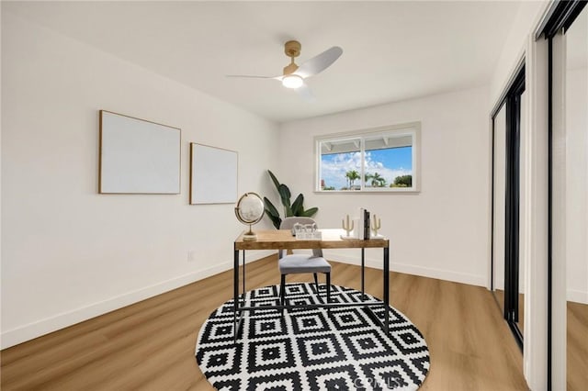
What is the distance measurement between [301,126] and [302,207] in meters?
1.51

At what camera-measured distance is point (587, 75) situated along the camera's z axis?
1.15 meters

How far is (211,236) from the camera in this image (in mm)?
3646

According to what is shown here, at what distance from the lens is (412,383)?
5.05 ft

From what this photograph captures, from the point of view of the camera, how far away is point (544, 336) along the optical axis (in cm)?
143

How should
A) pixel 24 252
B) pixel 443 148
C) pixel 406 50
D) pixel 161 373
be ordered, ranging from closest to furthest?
1. pixel 161 373
2. pixel 24 252
3. pixel 406 50
4. pixel 443 148

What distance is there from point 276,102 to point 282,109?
342mm

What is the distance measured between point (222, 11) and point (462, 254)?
12.2ft

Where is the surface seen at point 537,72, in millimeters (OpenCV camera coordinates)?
(1372, -690, 1450)

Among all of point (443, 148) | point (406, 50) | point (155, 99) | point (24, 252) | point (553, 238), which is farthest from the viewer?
point (443, 148)

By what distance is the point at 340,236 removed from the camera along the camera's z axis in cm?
225

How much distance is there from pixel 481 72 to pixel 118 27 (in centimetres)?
360

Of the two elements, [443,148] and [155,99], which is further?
[443,148]

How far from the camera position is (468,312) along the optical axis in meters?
2.46

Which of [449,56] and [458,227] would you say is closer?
[449,56]

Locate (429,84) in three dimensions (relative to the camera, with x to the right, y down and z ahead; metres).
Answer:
(1.67, -1.37, 3.18)

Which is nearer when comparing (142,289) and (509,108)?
(509,108)

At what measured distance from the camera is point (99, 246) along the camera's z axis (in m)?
2.44

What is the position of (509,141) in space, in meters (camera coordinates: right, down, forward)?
(1.98, -0.49, 2.37)

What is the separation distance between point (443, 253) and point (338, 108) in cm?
259

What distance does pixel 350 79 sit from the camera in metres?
3.02

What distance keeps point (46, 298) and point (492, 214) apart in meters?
4.49

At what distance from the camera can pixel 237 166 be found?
159 inches
